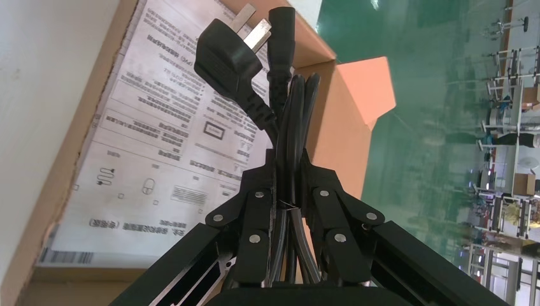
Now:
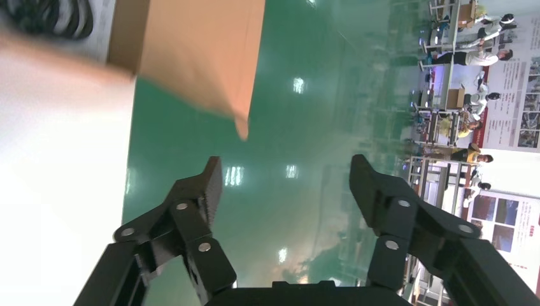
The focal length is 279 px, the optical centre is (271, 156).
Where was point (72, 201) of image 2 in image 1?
out of view
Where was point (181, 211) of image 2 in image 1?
on the gripper
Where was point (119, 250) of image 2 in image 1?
on the gripper
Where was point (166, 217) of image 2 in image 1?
on the gripper
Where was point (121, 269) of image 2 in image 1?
on the gripper
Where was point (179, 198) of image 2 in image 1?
on the gripper
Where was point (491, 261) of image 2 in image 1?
on the gripper
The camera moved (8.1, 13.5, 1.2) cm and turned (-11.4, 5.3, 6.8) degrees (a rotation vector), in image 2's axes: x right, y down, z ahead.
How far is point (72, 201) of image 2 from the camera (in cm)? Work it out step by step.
Same point in image 1: out of view, so can't triangulate
Estimated depth ≈ 24.0 cm
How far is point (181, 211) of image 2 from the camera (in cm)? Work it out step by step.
Same point in image 1: it moves with the camera, so can't triangulate
Estimated depth ≈ 10.8 cm
